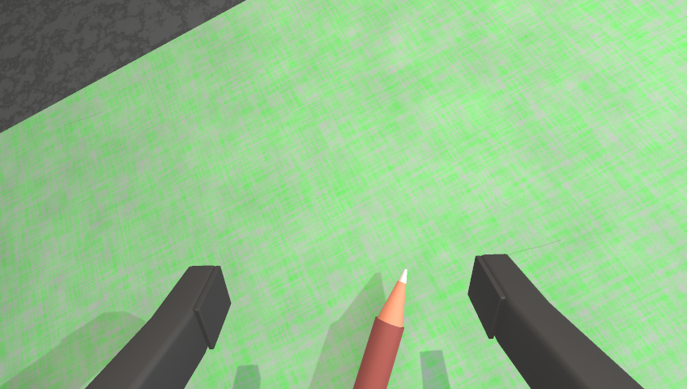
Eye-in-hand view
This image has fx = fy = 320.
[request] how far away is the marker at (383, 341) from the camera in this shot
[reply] Depth: 17.8 cm.
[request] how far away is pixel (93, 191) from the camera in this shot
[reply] Depth: 25.9 cm.
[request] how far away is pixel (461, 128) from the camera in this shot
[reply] Depth: 22.3 cm.
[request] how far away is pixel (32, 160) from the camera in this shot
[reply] Depth: 27.8 cm.
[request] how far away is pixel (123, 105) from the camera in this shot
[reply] Depth: 27.8 cm.
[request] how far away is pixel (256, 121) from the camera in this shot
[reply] Depth: 25.2 cm.
